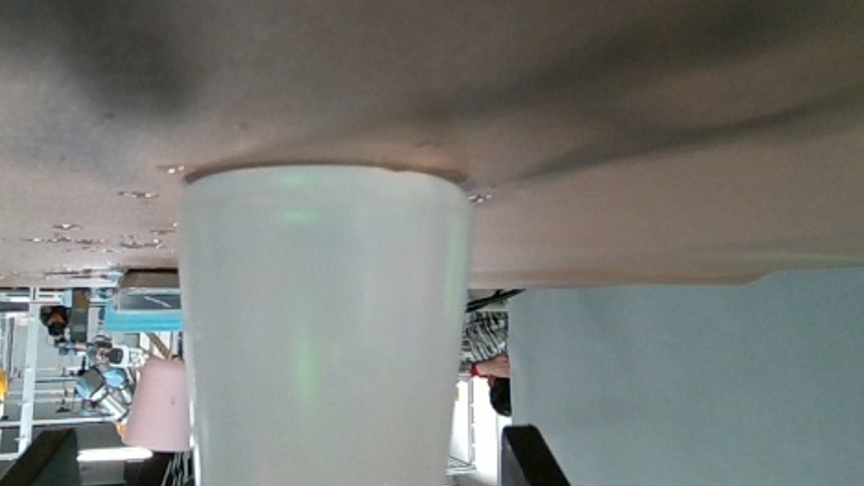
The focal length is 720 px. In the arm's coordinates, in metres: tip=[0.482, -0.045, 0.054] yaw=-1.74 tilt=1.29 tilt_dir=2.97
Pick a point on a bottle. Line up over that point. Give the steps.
Bottle: at (323, 356)
Going straight down, the gripper lands at: (299, 188)
Error right in the picture ≈ 0.007 m
Error up in the picture ≈ 0.024 m, ignoring height (the point only appears below the landing spot because of the viewpoint)
Picture right, in the arm's axes = (cos(yaw), sin(yaw)) = (cos(-1.74), sin(-1.74)) = (-0.168, -0.986)
Picture up, in the arm's axes = (-sin(yaw), cos(yaw)) = (0.986, -0.168)
Move = error right × picture right + error up × picture up = 0.007 × (-0.168, -0.986) + 0.024 × (0.986, -0.168) = (0.022, -0.011) m
Target = tip + move = (0.482, -0.045) + (0.022, -0.011) = (0.504, -0.056) m
Distance to move = √(0.022² + (-0.011)²) = 0.025 m
Lined up already (within 0.02 m)? 0.025 ≥ 0.02, so no
